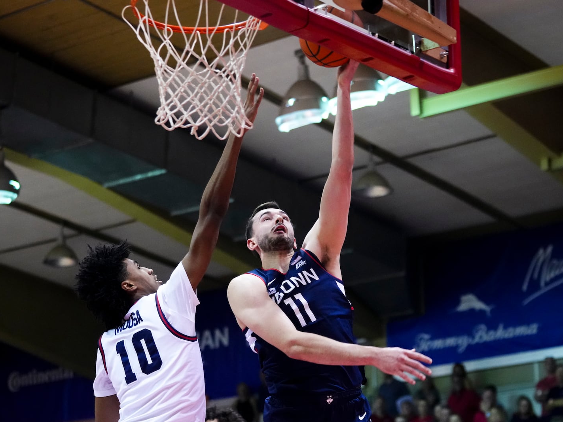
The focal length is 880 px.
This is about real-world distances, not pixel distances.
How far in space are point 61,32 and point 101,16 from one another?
31.6 inches

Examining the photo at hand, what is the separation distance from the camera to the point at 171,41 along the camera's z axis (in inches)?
372

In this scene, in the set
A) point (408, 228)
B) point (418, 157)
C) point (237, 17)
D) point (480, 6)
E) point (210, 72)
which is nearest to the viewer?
point (210, 72)

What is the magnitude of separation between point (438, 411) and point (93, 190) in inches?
249

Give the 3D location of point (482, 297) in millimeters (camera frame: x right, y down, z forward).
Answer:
(3486, 1506, 15344)

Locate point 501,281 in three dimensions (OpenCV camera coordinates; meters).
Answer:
(3.79, 1.22, 15.20)

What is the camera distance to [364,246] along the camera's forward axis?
14.8 m

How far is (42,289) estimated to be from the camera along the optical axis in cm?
1895

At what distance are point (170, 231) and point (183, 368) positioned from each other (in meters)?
10.1

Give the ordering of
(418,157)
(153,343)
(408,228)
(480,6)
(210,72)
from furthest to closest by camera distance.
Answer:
(408,228) > (418,157) > (480,6) > (210,72) > (153,343)

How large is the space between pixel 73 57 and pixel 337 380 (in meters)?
7.36

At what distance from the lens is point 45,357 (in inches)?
726

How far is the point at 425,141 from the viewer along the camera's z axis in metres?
13.0

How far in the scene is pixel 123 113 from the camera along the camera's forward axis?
11.7 m

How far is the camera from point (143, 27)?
5.62m

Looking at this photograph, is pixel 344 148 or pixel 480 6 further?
pixel 480 6

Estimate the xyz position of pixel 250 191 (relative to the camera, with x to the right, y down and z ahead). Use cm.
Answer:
(-46, -29, 1308)

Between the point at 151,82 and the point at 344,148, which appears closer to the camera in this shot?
the point at 344,148

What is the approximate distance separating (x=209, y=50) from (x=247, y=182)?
3632mm

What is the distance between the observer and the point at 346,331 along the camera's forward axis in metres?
4.74

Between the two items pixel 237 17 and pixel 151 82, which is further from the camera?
pixel 151 82

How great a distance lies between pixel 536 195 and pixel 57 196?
7997mm

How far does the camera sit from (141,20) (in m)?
5.79
